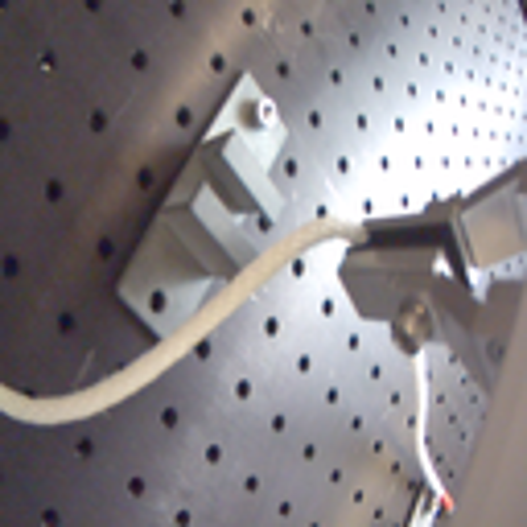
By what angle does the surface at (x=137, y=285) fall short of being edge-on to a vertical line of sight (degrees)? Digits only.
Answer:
89
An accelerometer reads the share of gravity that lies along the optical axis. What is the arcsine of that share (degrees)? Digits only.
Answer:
54
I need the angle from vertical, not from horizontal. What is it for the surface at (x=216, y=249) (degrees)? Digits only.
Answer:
3
